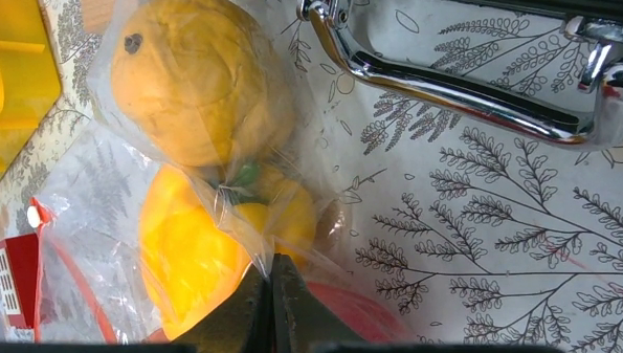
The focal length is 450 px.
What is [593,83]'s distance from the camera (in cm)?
11.5

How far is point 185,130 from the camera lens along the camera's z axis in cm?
16.0

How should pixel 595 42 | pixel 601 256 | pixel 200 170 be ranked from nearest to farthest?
1. pixel 595 42
2. pixel 601 256
3. pixel 200 170

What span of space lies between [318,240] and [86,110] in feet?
0.830

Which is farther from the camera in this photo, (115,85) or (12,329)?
(12,329)

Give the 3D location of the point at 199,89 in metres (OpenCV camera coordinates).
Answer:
(-0.040, -0.030, 0.159)

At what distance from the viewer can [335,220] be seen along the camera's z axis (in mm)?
207

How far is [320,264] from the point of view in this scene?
0.203 metres

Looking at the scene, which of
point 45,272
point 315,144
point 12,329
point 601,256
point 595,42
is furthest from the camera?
point 12,329

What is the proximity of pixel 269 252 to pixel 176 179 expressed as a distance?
0.050 metres

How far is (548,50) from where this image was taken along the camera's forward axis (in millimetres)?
150

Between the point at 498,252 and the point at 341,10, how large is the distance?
101 millimetres

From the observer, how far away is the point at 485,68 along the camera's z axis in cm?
16.2

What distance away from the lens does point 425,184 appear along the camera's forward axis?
0.591 ft

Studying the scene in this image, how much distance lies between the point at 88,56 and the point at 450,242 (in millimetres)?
305

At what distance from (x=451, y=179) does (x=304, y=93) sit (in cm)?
7.7

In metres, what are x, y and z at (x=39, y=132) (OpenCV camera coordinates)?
(-0.268, -0.044, 0.428)

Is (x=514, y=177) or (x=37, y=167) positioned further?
(x=37, y=167)

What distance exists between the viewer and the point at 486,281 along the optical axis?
169 mm

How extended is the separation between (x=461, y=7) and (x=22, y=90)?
0.336 m

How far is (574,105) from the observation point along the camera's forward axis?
0.480 ft

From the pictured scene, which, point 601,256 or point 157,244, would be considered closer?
point 601,256

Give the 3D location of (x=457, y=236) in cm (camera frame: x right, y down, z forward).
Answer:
(5.5, 2.3, 17.4)
